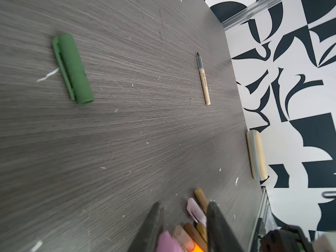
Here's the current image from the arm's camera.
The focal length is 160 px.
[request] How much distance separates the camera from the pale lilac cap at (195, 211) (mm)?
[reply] around 242 mm
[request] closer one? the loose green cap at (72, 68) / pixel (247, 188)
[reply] the loose green cap at (72, 68)
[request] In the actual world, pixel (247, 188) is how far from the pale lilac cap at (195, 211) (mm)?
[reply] around 343 mm
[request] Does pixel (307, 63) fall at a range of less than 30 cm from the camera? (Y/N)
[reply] N
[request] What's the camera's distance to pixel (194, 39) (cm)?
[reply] around 39.7 cm
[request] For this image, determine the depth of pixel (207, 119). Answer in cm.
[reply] around 36.3 cm
